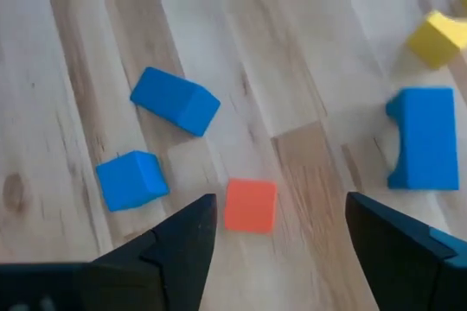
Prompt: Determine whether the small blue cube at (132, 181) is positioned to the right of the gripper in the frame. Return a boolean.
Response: false

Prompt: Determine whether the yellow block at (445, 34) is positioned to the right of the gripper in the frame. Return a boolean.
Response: true

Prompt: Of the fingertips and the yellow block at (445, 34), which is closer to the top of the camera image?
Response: the yellow block at (445, 34)

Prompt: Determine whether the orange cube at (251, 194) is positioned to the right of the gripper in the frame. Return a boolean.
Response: false

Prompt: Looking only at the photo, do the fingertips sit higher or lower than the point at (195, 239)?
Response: higher

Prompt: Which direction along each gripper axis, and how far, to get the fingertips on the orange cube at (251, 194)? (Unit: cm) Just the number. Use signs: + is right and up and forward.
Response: -1.5, -2.4, 5.3

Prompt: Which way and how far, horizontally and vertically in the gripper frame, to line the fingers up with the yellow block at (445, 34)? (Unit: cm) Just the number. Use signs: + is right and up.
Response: 10.2, 6.5

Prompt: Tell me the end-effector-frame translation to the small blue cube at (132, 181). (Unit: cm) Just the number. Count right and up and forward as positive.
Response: -8.9, -2.1, 6.2

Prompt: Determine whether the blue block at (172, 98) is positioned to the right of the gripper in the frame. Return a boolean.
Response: false

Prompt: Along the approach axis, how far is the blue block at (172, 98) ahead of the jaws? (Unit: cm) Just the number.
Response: 9.7

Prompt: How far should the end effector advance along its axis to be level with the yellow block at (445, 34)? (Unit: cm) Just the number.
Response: 8.7

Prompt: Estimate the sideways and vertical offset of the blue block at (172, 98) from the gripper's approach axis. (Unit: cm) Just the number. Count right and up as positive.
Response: -6.9, 2.6

